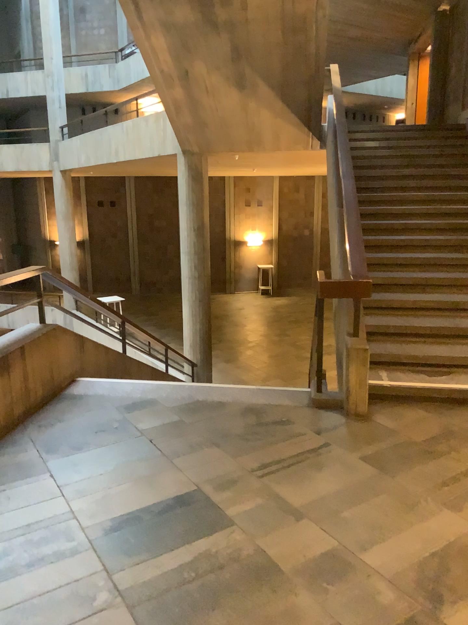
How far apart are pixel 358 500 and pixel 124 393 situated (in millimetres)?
2009

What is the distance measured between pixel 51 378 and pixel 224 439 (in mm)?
1478

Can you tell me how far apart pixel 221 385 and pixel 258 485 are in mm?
1504

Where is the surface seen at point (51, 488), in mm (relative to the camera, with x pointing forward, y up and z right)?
(2656, -935, -932)

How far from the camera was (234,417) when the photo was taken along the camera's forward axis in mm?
3518

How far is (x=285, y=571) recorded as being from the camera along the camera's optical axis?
207cm

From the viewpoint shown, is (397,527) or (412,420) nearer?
(397,527)

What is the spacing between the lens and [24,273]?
3.59m

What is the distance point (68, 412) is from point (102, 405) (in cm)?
24

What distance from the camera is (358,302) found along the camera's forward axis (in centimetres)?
350

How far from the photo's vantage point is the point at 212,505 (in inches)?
98.8

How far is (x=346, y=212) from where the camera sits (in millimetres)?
4027

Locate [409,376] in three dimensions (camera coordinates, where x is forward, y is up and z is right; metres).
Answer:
(3.89, -0.53, 1.33)

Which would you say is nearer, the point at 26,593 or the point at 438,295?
the point at 26,593

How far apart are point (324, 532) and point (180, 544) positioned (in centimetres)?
64

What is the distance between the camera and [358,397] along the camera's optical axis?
3.45m

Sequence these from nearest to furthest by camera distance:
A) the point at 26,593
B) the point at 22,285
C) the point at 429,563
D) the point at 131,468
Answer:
the point at 26,593 < the point at 429,563 < the point at 131,468 < the point at 22,285

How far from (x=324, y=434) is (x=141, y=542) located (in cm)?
141

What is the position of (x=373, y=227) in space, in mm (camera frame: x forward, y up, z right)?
(4992, 756, 1349)

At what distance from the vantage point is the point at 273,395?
3.89 meters

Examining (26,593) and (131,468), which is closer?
(26,593)

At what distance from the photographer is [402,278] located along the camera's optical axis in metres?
4.78

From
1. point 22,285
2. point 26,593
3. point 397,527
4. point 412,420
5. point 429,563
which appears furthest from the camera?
point 22,285
